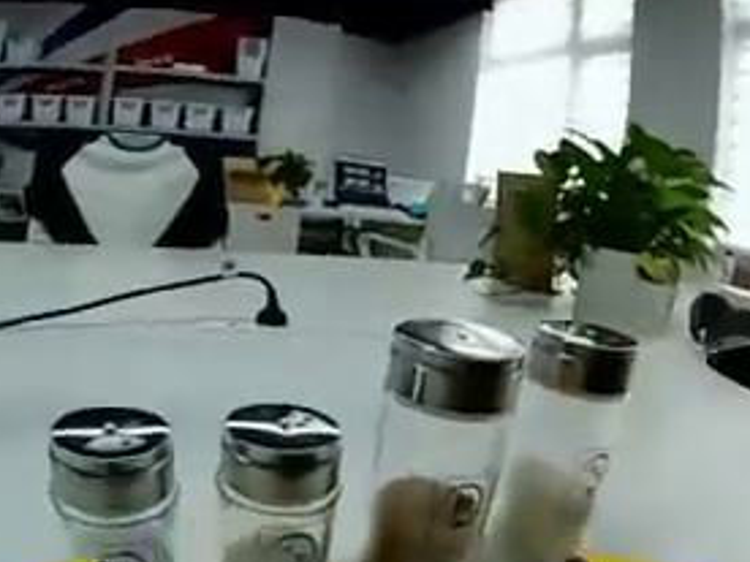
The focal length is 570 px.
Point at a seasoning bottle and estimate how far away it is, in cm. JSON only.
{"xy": [449, 367], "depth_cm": 19.9}
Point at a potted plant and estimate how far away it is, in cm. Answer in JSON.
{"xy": [626, 213], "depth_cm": 87.4}
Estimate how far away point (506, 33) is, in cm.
381.0
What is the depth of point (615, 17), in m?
2.76
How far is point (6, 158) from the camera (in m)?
4.26
